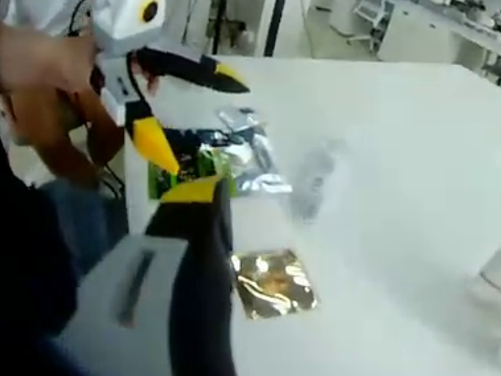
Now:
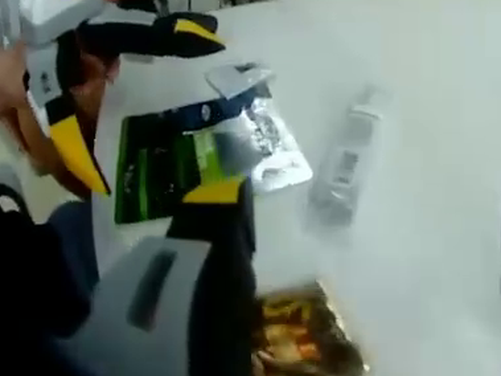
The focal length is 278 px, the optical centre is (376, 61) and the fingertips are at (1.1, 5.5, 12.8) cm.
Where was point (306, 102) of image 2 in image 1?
[289, 144]
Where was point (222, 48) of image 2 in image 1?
[246, 91]
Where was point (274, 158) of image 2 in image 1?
[267, 175]
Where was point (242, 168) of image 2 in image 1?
[245, 179]
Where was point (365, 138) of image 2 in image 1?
[330, 170]
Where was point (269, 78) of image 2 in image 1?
[263, 123]
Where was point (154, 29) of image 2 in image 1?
[199, 66]
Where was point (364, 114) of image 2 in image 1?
[331, 157]
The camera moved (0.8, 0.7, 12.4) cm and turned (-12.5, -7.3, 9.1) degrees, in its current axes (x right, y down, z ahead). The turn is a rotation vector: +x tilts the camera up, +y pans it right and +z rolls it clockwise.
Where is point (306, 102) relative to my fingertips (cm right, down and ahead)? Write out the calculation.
In image 1: (289, 144)
Lens distortion: too large to triangulate
Depth by eye ≈ 25.1 cm
Right of the camera ≈ -6.6 cm
Down from the camera ≈ 3.9 cm
Offset = (right, down, depth) - fingertips = (-6.6, 3.9, 25.1) - (1.1, 5.5, 12.8) = (-7.7, -1.6, 12.3) cm
Is that point where the fingertips would close? no
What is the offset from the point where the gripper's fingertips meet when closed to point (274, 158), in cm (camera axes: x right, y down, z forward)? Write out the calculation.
In image 1: (267, 175)
Lens distortion: too large to triangulate
Depth by eye ≈ 18.7 cm
Right of the camera ≈ -7.6 cm
Down from the camera ≈ 7.2 cm
Offset = (right, down, depth) - fingertips = (-7.6, 7.2, 18.7) - (1.1, 5.5, 12.8) = (-8.7, 1.7, 5.9) cm
Is that point where the fingertips would close? no
